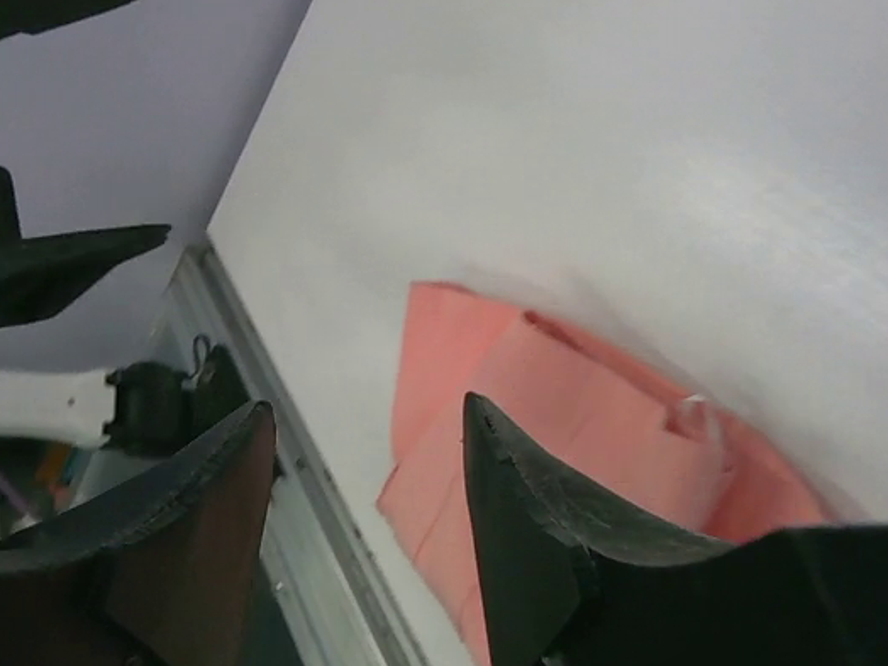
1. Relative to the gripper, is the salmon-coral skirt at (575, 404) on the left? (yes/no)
no
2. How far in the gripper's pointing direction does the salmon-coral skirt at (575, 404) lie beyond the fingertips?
125 mm
